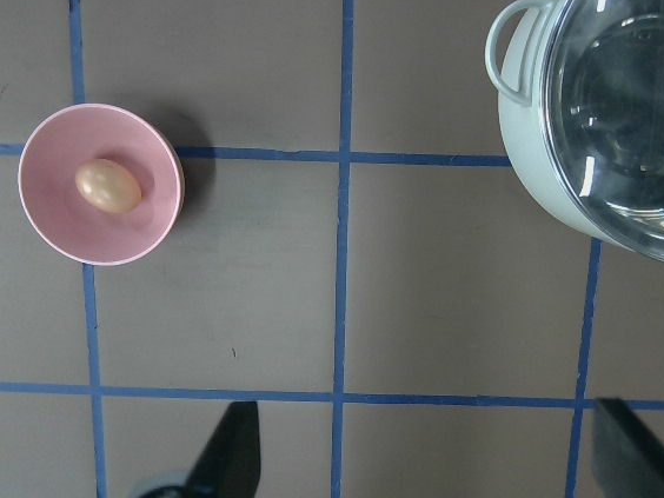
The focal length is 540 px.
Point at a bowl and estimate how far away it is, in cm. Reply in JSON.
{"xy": [71, 241], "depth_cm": 46.5}
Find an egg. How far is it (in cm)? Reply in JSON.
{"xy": [110, 185], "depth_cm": 47.9}
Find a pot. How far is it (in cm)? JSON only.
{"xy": [526, 139], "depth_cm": 40.8}
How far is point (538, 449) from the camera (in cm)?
55.1
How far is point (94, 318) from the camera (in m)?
0.53
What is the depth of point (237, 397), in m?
0.54
